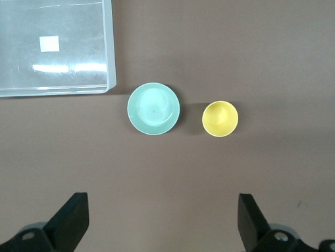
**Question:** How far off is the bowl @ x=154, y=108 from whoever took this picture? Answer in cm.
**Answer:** 62.5 cm

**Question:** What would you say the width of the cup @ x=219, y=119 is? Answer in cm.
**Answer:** 8.3 cm

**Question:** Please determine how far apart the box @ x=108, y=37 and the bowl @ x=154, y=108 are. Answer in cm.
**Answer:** 19.4 cm

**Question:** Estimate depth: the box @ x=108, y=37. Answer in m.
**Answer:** 0.554 m

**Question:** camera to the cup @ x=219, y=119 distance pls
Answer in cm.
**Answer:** 60.7 cm

